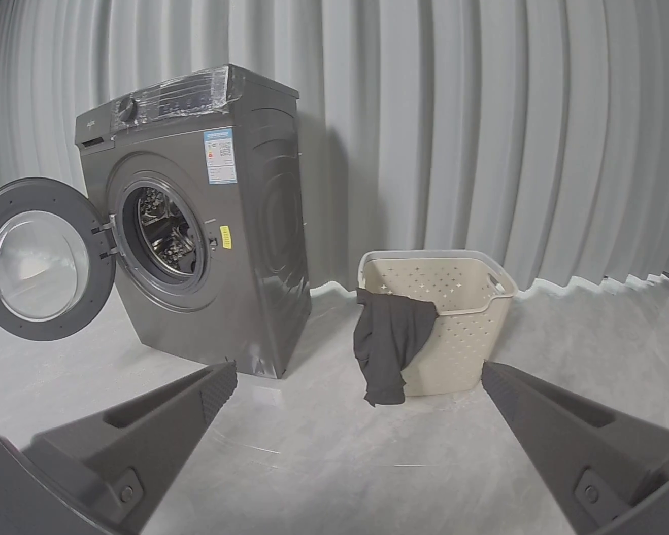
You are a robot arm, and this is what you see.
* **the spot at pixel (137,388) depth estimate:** 73.5 cm.
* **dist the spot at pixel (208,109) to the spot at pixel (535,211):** 119.9 cm.
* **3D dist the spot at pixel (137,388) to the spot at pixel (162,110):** 84.4 cm.
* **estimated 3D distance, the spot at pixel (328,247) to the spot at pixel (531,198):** 91.2 cm.
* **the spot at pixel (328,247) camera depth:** 118.3 cm.
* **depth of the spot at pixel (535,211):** 90.9 cm.
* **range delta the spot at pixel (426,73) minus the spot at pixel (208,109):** 31.5 cm.
